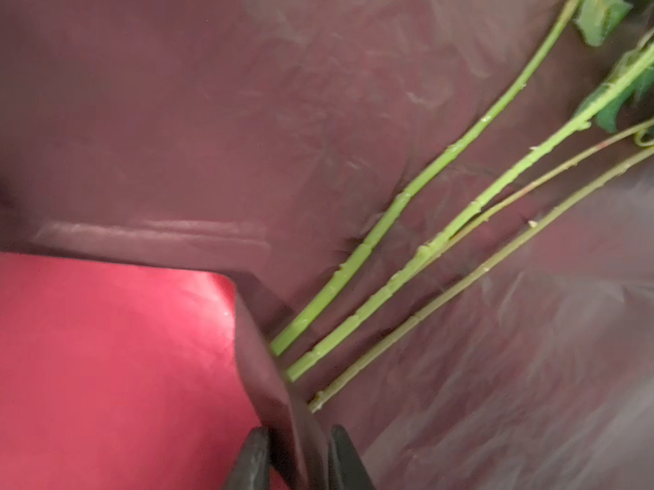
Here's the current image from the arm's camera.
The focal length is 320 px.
Question: Which way should I jog the tool to line it up with the broad serrated leaf at <599, 28>, left or right?
Answer: Right.

Question: Shift needed to aim at the flower stem at <358, 257>, excluding any forward motion?
Answer: 2.8 centimeters to the right / 2.9 centimeters up.

Question: Tell me whether the hand should shift up or down, as the wrist camera sees it, to point at the broad serrated leaf at <599, 28>.
Answer: Up.

Question: Please tell me the depth of the broad serrated leaf at <599, 28> as seen from the camera.
Answer: About 20.4 centimeters.

